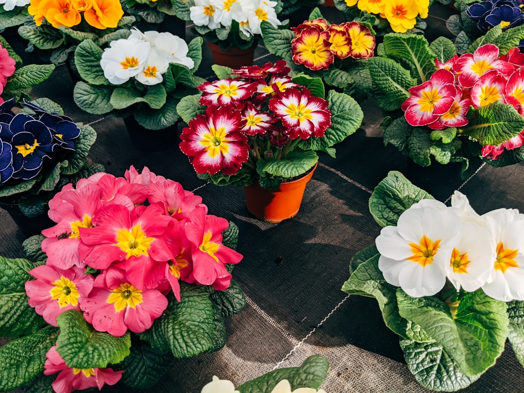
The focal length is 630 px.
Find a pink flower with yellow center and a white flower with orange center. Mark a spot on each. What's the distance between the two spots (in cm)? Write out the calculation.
Pink flower with yellow center: pixel (128, 242), depth ≈ 47.5 cm
White flower with orange center: pixel (418, 248), depth ≈ 50.0 cm
Offset in the image plane ≈ 22.6 cm
Depth offset = 50.0 - 47.5 = 2.5 cm
Straight-line distance = sqrt(offset in the image plane^2 + depth offset^2) = sqrt(22.6^2 + 2.5^2) = 22.7 cm
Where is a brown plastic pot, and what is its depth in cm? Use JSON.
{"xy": [276, 199], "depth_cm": 66.2}
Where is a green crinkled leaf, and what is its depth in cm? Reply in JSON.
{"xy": [461, 329], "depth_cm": 48.7}
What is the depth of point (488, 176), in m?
0.78
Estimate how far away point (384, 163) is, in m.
0.79
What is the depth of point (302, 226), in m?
0.70
